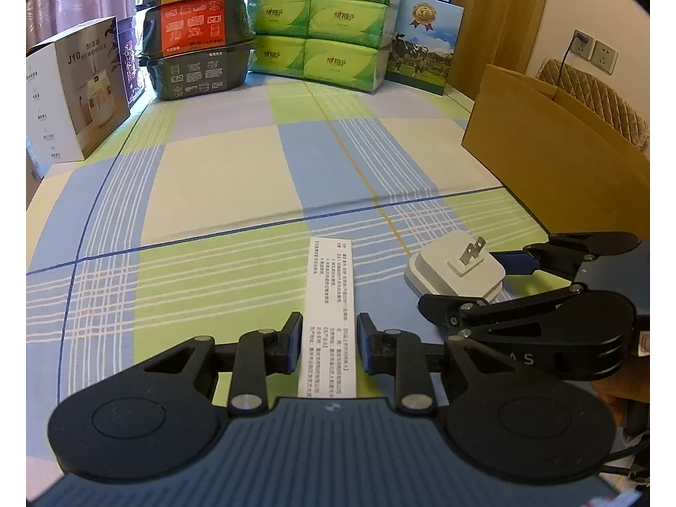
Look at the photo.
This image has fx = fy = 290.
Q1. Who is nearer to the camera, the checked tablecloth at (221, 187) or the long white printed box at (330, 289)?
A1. long white printed box

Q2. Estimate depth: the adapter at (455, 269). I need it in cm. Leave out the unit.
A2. 18.8

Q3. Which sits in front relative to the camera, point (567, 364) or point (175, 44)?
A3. point (567, 364)

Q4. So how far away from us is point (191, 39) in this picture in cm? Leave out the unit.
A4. 31.9

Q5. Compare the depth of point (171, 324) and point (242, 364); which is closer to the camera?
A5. point (242, 364)

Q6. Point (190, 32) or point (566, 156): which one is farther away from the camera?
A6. point (190, 32)

